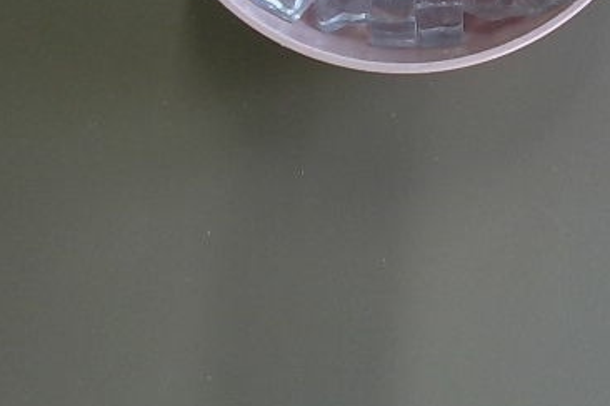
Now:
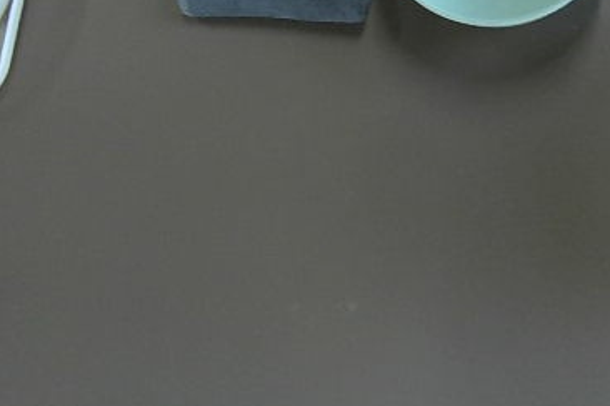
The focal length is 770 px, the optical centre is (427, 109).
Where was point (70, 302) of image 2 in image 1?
out of view
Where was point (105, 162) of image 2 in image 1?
out of view
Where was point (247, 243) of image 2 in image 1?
out of view
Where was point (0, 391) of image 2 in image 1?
out of view
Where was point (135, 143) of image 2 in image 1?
out of view
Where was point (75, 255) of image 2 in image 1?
out of view
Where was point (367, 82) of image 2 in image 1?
out of view
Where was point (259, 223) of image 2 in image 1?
out of view
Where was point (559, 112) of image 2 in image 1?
out of view
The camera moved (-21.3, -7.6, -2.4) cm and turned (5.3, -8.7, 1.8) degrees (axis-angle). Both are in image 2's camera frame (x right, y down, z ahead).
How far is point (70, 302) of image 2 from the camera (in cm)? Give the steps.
Match in image 1: out of view, so can't triangulate
Depth ~ 48.9 cm
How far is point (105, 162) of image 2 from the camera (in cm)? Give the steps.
Match in image 1: out of view, so can't triangulate
Depth ~ 49.7 cm
